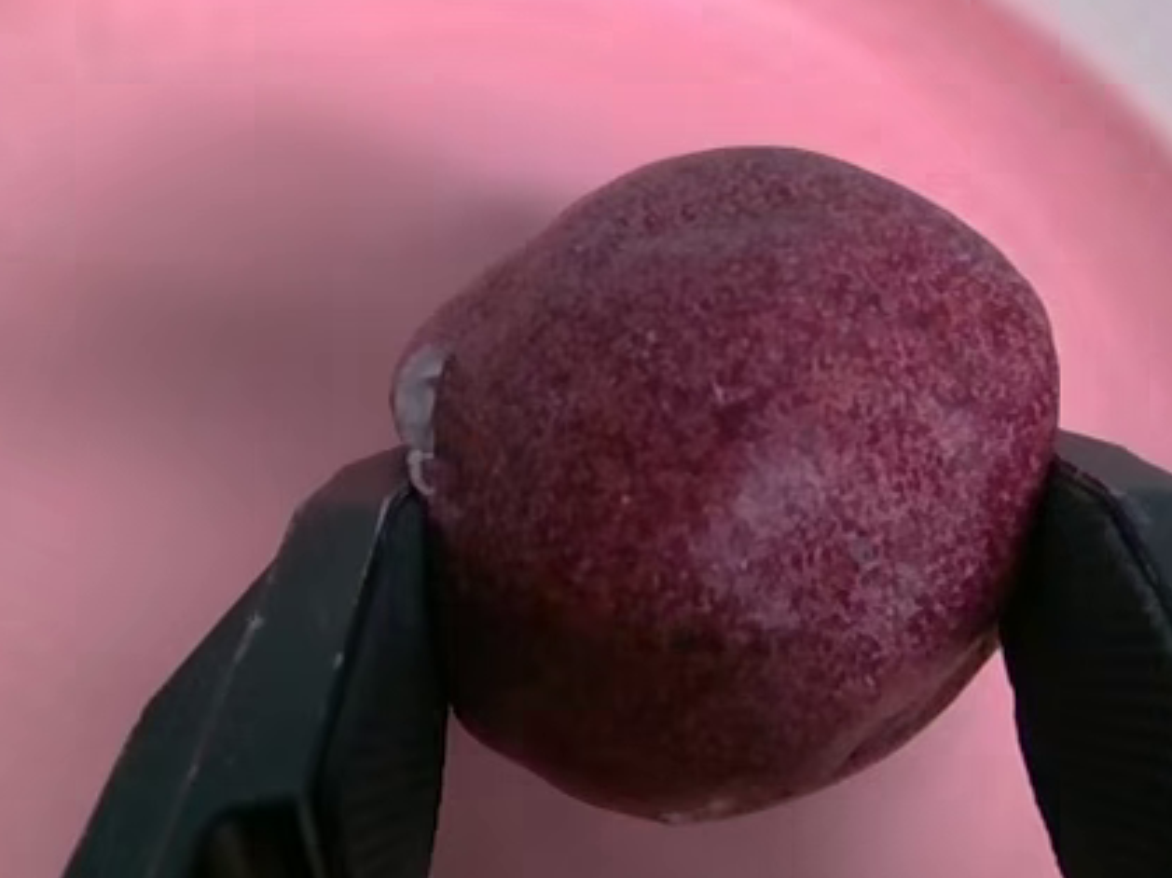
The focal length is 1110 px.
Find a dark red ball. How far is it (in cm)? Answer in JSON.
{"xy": [728, 432], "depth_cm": 7.4}
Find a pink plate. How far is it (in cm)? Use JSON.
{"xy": [124, 124], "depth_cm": 14.3}
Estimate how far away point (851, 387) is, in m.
0.076
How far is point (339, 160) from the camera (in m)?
0.150
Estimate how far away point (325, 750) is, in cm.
6.2
